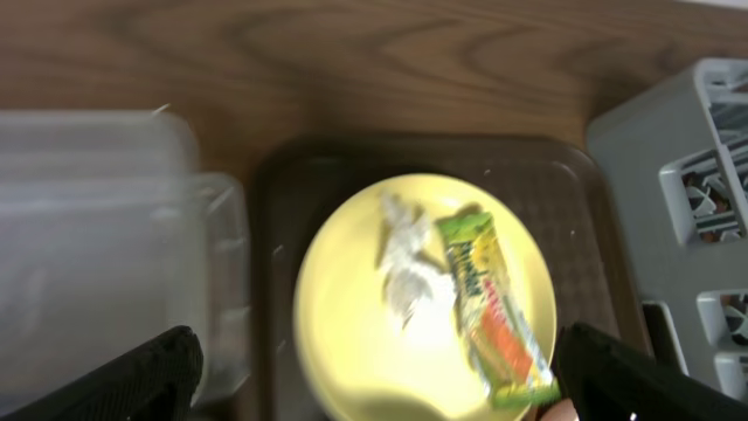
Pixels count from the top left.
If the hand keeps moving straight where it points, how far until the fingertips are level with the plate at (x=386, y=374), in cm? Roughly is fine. about 11 centimetres
